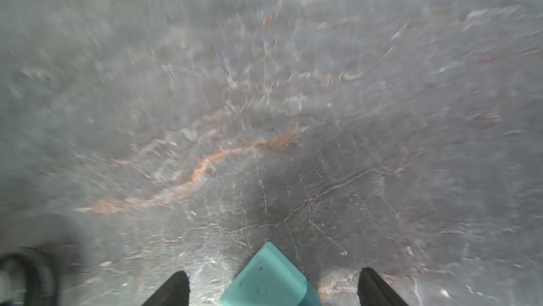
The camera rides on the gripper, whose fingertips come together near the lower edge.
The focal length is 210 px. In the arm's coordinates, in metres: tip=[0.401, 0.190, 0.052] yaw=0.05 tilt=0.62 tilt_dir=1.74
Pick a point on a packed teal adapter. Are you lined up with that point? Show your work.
Packed teal adapter: pixel (270, 300)
Where the gripper would land if lowered straight down: (275, 273)
Gap right in the picture ≈ -0.003 m
Gap up in the picture ≈ -0.013 m
Picture right, in the arm's axes = (cos(yaw), sin(yaw)) = (cos(0.05), sin(0.05)) = (0.999, 0.050)
Picture up, in the arm's axes = (-sin(yaw), cos(yaw)) = (-0.050, 0.999)
Move = gap right * picture right + gap up * picture up = -0.003 * (0.999, 0.050) + (-0.013) * (-0.050, 0.999) = (-0.002, -0.013) m
New position = tip + move = (0.401, 0.190) + (-0.002, -0.013) = (0.399, 0.177) m
Distance to move = sqrt((-0.002)^2 + (-0.013)^2) = 0.013 m
Lined up (within 0.02 m)? 0.013 < 0.02, so yes
